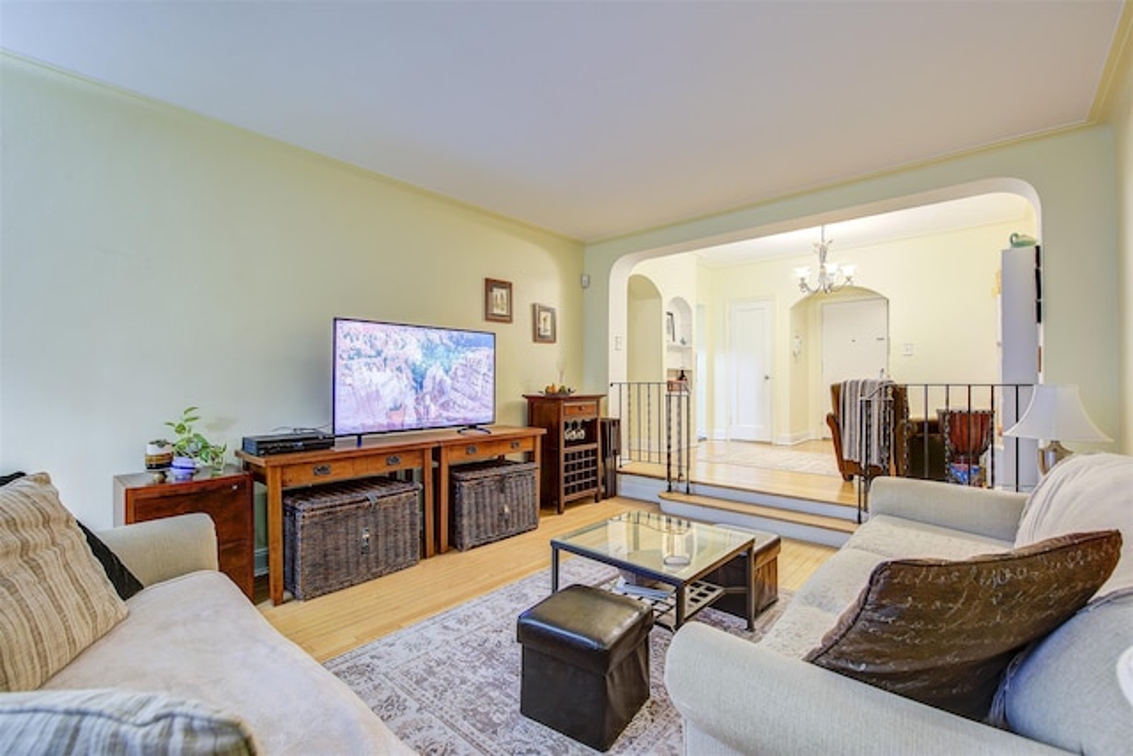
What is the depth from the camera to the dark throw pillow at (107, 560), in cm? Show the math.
Edges: (76, 521), (138, 592)
Actual span parallel to the image plane ≈ 29.4 cm
Span in pixels = √((138 − 76)² + (592 − 521)²) = 94 px
Focal length ≈ 510 px
Distance from the camera = focal length × actual span / span in pixels = 510 × 29.4 / 94 = 159.5 cm
